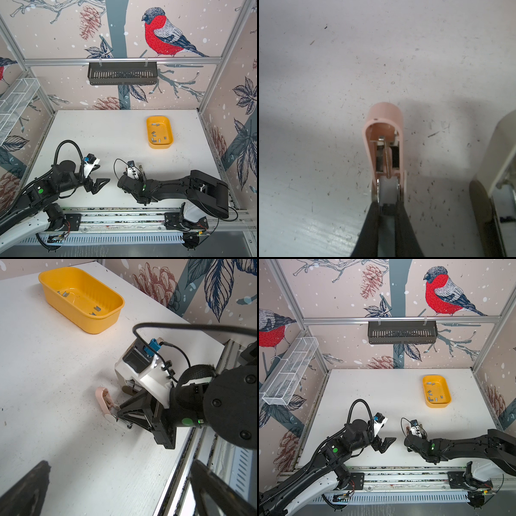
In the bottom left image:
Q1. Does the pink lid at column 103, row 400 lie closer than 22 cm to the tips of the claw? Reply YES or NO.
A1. YES

